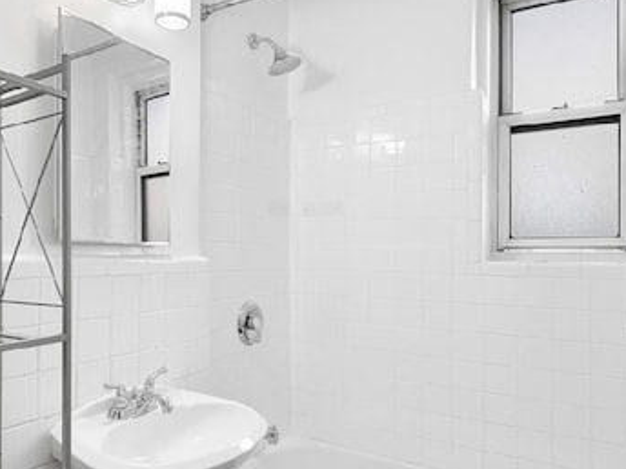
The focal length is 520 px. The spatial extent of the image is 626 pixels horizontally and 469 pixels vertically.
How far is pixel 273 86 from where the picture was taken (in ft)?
7.48

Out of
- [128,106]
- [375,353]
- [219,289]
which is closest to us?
[128,106]

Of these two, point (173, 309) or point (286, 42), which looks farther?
point (286, 42)

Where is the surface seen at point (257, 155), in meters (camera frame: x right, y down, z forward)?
(-0.24, -0.32, 2.13)

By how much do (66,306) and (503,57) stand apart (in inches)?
76.8

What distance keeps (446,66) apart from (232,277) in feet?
3.80

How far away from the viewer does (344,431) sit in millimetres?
2205

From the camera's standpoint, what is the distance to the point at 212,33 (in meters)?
1.89

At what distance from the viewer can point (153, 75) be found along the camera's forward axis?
1504 millimetres

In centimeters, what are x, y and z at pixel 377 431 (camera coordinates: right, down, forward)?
(25, 82, 216)

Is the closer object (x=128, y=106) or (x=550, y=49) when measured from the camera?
(x=128, y=106)

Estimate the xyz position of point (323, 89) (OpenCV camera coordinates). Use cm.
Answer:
(2, -63, 236)

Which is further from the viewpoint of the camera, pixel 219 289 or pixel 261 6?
pixel 261 6

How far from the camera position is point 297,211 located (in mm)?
2378

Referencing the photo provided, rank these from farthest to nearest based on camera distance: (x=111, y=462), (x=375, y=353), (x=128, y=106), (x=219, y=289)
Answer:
1. (x=375, y=353)
2. (x=219, y=289)
3. (x=128, y=106)
4. (x=111, y=462)

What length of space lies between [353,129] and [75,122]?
4.27 ft

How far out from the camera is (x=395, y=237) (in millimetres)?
2187

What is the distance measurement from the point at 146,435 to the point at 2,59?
37.8 inches

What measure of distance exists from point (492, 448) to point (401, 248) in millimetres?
810

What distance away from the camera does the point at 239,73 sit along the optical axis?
204 centimetres

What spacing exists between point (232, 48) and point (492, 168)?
43.4 inches

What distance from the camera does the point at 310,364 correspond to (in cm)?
230

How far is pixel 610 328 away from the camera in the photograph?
188 centimetres
